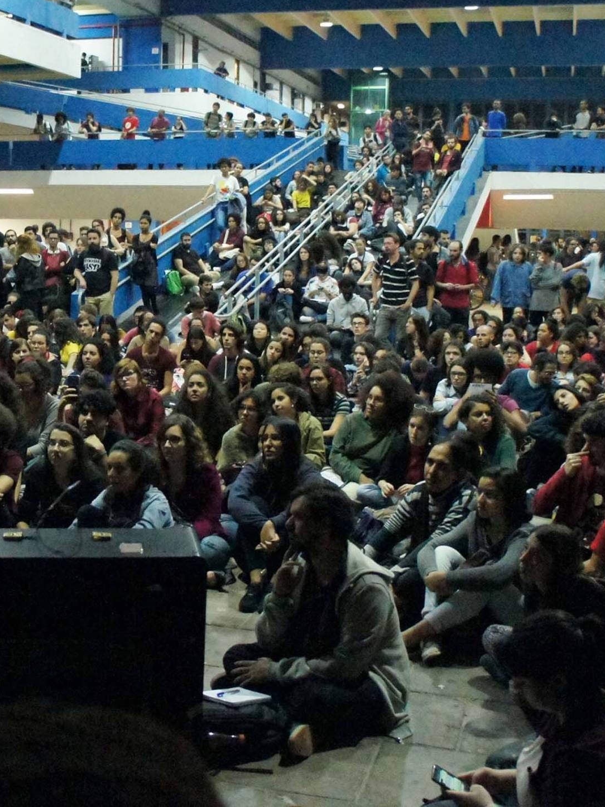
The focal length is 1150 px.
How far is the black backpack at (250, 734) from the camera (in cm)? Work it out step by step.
Endpoints: (198, 728), (290, 728)
True size ≈ 32.6 cm
Size in pixels = 290 − 198 = 92 px
Distance from the camera = focal length × true size ÷ size in pixels = 1150 × 32.6 ÷ 92 = 407.5 cm
